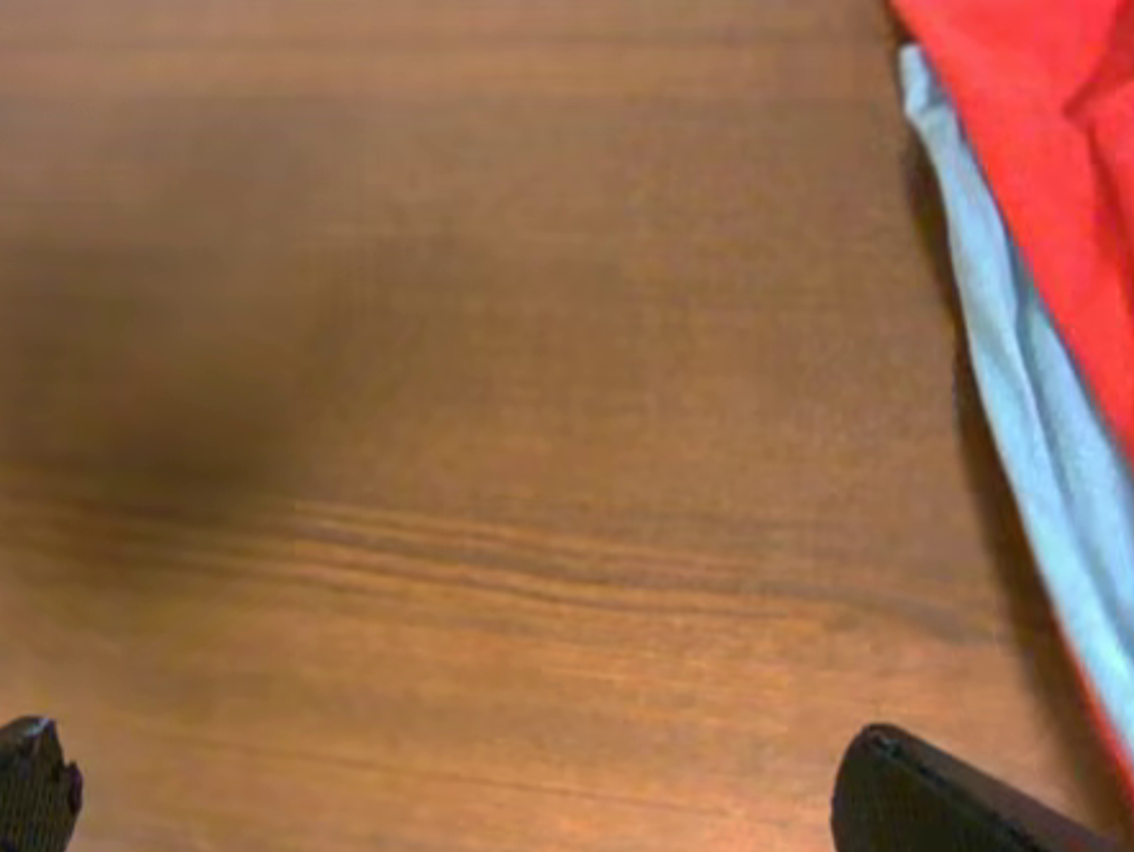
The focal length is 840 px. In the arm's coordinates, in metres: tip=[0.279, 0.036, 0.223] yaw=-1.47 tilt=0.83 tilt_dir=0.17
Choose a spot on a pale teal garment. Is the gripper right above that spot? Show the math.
Pale teal garment: at (1117, 586)
Spot straight below the gripper: (497, 799)
Gap right in the image ≈ 0.232 m
Gap up in the image ≈ 0.075 m
Image right, in the arm's axes = (cos(yaw), sin(yaw)) = (cos(-1.47), sin(-1.47)) = (0.101, -0.995)
Image up, in the arm's axes = (-sin(yaw), cos(yaw)) = (0.995, 0.101)
Move = gap right · image right + gap up · image up = 0.232 · (0.101, -0.995) + 0.075 · (0.995, 0.101) = (0.098, -0.223) m
Goal = tip + move = (0.279, 0.036) + (0.098, -0.223) = (0.377, -0.187) m
Length of the move = √(0.098² + (-0.223)²) = 0.244 m
Lined up (within 0.02 m)? 0.244 ≥ 0.02, so no
